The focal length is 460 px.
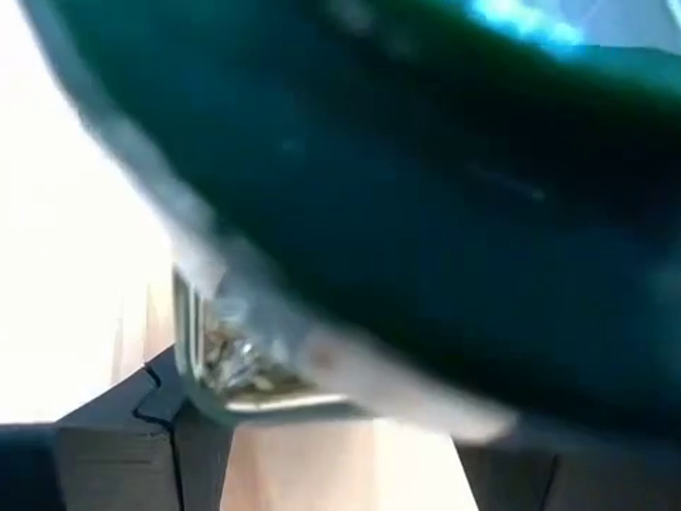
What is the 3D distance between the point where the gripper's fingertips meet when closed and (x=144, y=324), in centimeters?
5.8

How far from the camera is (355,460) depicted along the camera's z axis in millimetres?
118

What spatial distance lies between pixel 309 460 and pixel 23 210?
112mm

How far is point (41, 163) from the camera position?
0.137 metres

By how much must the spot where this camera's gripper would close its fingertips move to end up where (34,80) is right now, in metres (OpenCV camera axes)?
(-0.104, -0.077, 0.035)

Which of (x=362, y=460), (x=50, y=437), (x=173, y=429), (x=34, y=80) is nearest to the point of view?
(x=50, y=437)

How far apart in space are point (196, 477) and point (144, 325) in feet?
0.220

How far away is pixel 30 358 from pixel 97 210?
0.151 feet

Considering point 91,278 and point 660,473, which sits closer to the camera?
point 660,473

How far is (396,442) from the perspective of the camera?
119mm

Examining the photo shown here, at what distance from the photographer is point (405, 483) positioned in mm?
116

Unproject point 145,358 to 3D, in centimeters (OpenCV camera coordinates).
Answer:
(-5.4, 2.8, 12.2)

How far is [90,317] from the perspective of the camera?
0.124 m

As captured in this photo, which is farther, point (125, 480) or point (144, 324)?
point (144, 324)

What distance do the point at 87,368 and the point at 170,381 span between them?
7.0cm

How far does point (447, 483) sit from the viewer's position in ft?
0.382

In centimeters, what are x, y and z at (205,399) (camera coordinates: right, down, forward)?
(-2.2, 2.3, 7.1)

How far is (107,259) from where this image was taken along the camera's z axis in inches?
5.09

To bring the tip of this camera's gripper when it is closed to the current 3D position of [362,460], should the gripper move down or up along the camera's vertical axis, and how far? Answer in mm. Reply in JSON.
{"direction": "down", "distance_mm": 34}

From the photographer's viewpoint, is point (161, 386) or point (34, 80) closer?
point (161, 386)

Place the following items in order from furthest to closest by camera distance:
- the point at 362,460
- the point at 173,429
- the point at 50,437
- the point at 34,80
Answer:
the point at 34,80 → the point at 362,460 → the point at 173,429 → the point at 50,437

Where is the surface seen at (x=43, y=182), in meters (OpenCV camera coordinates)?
(-0.092, -0.023, 0.135)

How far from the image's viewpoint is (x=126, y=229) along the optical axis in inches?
5.19

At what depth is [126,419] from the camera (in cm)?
5.6

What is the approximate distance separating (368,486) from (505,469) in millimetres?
51

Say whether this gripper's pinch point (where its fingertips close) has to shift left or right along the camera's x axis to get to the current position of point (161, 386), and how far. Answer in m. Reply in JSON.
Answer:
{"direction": "left", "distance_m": 0.028}

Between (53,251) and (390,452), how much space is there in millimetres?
111
